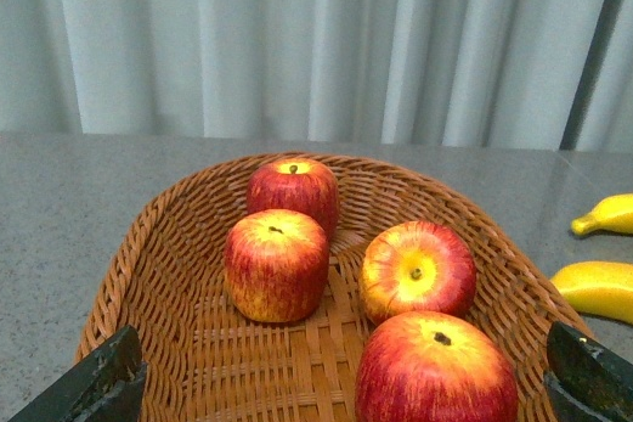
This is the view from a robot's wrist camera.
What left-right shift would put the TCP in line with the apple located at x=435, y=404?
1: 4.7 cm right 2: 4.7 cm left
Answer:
1
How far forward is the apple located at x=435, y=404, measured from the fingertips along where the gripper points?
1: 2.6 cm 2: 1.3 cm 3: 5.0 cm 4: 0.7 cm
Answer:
3
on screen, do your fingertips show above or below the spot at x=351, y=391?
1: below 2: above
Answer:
2
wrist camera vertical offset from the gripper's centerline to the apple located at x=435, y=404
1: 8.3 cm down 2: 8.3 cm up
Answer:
1
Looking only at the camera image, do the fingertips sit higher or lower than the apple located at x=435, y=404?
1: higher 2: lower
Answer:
1
